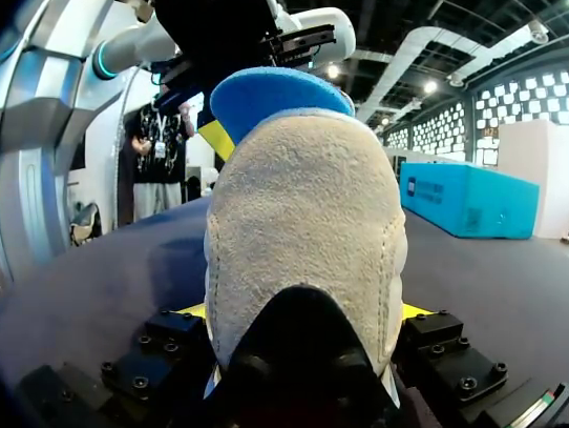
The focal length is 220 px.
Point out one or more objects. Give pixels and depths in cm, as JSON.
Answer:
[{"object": "beige shoe", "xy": [307, 225], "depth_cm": 6.1}]

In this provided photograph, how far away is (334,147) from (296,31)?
0.11 metres

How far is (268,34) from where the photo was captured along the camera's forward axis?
0.367 ft

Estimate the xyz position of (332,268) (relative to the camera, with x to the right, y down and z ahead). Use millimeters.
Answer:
(13, 15, 59)

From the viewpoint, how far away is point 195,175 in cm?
347.6

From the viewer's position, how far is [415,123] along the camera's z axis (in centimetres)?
597.3

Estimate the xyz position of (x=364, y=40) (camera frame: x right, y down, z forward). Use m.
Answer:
(1.767, -4.147, 3.790)

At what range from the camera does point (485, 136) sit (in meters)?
3.83

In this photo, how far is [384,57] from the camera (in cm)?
398.3

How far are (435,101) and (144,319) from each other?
7.96 metres

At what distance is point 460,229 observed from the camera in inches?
12.65

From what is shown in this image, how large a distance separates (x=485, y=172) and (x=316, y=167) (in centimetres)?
43.6

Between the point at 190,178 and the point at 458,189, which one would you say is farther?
the point at 190,178

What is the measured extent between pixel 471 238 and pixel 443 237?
74mm

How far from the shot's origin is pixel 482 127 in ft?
12.72

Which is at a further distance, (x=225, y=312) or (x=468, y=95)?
(x=468, y=95)

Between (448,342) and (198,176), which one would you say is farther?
(198,176)

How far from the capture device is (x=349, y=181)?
6.2 cm
